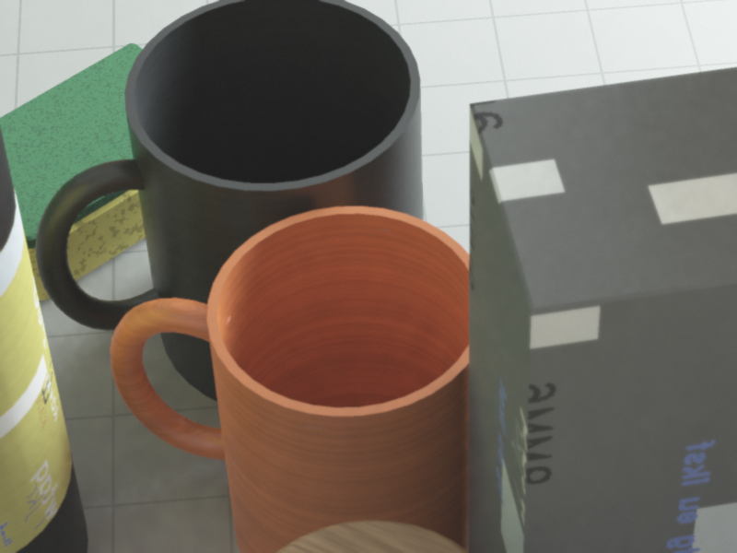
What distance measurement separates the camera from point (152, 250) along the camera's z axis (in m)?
0.693

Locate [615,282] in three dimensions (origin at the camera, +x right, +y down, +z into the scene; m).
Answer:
(0.055, 0.001, 0.482)

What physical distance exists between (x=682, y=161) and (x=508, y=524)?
11.4cm

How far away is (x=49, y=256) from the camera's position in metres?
0.675

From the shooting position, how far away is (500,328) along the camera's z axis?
52.7 cm

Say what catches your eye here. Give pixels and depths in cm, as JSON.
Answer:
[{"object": "mug", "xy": [329, 346], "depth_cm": 68.0}]

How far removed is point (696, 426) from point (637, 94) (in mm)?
82

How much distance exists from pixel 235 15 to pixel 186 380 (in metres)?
0.124

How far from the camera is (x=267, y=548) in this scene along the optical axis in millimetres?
648

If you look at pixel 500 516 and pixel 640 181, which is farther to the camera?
pixel 500 516

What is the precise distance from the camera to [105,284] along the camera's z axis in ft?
2.482

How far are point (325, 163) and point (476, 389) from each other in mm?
181

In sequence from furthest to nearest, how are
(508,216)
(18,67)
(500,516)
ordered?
(18,67) → (500,516) → (508,216)

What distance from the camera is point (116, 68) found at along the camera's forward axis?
0.784m

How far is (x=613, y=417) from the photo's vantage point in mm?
510

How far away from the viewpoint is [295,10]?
70.0 centimetres

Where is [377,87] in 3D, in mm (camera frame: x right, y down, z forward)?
(3, -62, 706)

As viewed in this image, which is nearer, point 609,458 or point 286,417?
point 609,458
